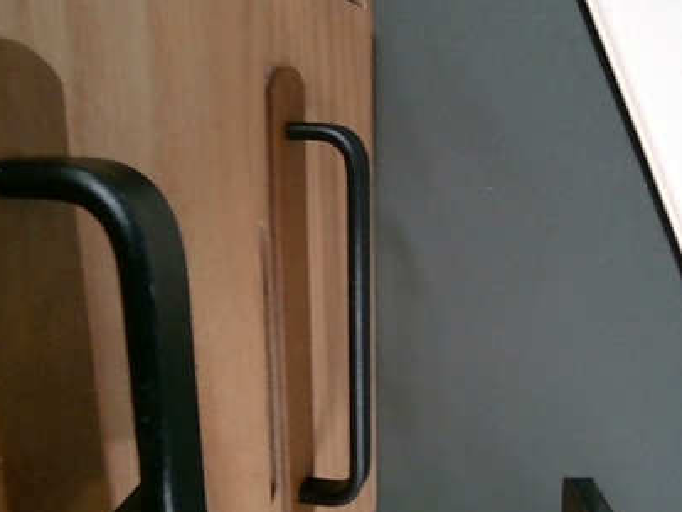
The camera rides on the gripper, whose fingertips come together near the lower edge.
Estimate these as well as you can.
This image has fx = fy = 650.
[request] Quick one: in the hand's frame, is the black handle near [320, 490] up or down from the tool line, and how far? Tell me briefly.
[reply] It's 6.4 cm down.
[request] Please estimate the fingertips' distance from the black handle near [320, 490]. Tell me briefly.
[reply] I estimate 14.8 cm.
